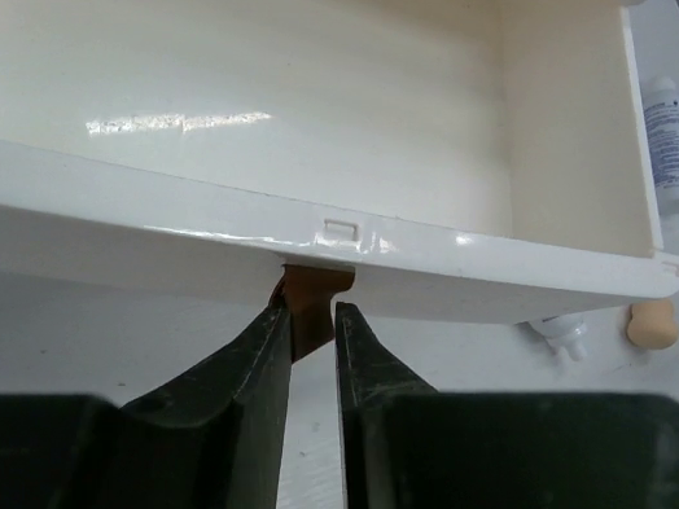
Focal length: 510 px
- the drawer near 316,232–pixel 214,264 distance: 3.2 cm
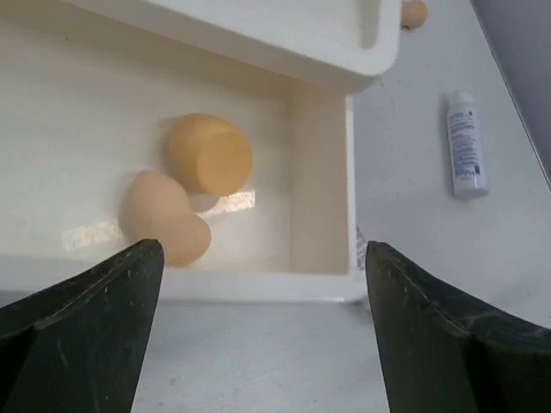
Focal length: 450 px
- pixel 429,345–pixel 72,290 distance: 7.6 cm
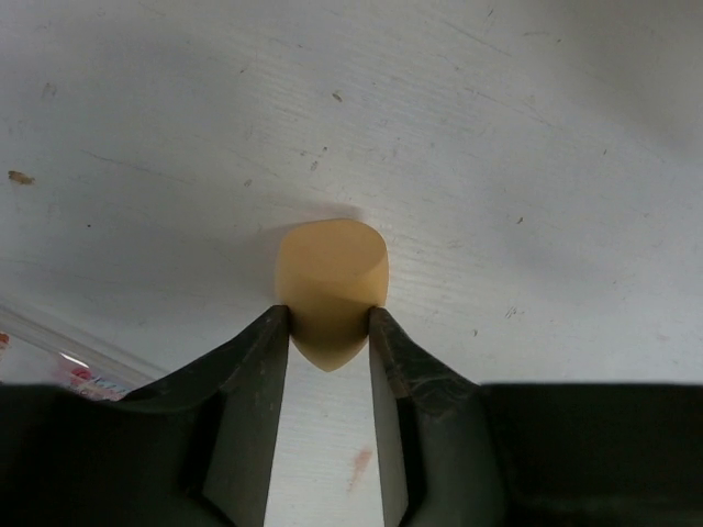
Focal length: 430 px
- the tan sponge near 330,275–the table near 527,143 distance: 9.9 cm
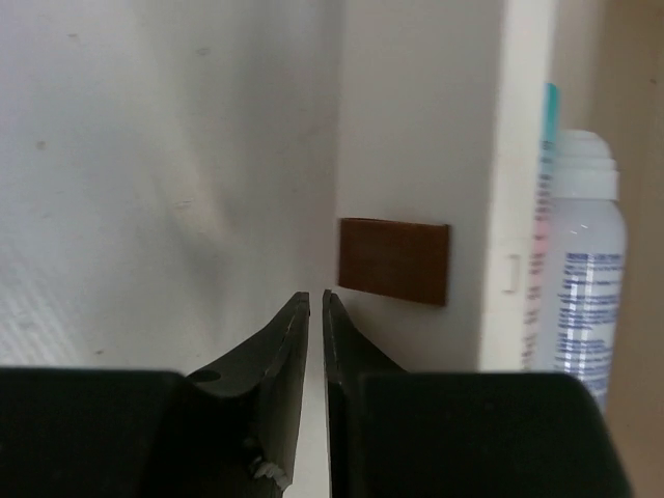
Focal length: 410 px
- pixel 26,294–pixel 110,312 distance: 3.4 cm
